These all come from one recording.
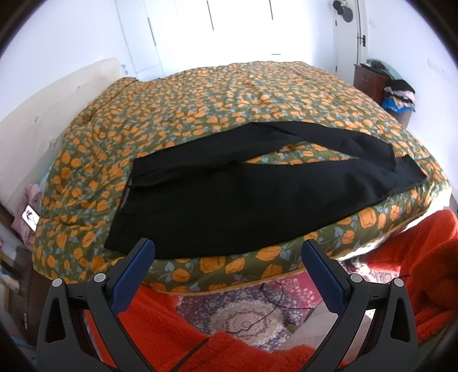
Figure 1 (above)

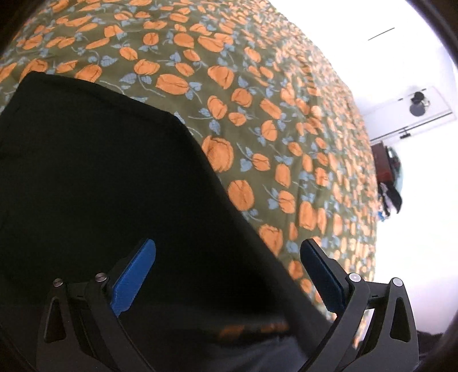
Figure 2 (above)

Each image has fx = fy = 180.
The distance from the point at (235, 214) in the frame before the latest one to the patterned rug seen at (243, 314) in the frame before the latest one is 61.3 cm.
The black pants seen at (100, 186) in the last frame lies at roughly 12.6 cm from the camera.
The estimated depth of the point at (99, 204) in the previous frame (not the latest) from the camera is 46.7 cm.
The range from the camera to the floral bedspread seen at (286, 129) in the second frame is 29.7 cm.
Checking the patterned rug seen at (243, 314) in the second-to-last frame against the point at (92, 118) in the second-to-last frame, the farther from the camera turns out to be the point at (92, 118) in the second-to-last frame.
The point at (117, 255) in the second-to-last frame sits 35.1 cm from the camera.
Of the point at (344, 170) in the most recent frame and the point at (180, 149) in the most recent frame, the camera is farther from the point at (344, 170) in the most recent frame.
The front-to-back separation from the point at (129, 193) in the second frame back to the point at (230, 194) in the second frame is 6.5 cm.
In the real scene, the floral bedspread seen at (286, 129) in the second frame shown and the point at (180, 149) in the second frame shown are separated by 21.0 cm, point to point.
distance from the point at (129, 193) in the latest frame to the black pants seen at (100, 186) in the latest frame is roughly 2.8 cm
